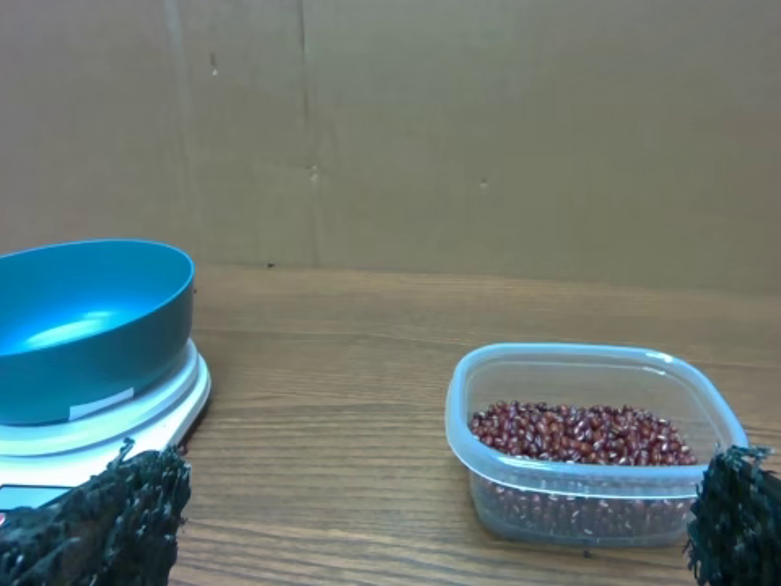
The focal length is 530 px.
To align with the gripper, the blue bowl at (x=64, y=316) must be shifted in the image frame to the right.
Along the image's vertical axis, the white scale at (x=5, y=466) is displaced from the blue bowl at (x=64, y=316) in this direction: down.
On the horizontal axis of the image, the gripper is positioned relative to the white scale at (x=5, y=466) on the right.
